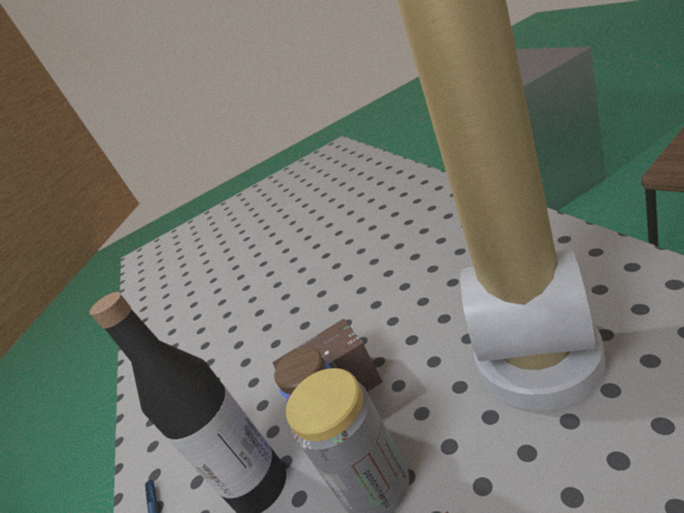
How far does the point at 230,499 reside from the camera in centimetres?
53.1

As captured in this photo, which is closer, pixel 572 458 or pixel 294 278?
pixel 572 458

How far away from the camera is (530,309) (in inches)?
18.45

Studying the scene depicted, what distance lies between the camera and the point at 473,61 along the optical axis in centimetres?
37.1

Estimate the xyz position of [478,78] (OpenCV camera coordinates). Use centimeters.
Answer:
(10.8, -14.2, 37.6)

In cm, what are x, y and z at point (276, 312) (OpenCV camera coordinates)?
(-12.0, 10.3, 87.0)

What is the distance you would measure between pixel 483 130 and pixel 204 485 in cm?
54.0

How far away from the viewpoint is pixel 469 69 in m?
0.37

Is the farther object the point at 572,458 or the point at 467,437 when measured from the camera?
the point at 467,437

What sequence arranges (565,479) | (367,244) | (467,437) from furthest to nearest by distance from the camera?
(367,244)
(467,437)
(565,479)

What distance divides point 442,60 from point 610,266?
427mm

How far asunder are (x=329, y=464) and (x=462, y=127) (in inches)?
12.66

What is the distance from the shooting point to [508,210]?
426 mm

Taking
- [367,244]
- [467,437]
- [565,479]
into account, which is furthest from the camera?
[367,244]

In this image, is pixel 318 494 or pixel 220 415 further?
pixel 318 494

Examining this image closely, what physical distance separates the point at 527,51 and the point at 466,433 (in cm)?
226.3

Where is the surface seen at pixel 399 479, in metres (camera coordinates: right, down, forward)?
(0.058, 0.226, 0.480)

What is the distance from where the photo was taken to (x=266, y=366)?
756mm

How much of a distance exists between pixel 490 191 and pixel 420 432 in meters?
0.29

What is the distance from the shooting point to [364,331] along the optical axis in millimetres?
733

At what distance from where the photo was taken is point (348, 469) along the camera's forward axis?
0.44 meters

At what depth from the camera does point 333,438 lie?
0.42 meters

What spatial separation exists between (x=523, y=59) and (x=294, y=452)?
7.237ft
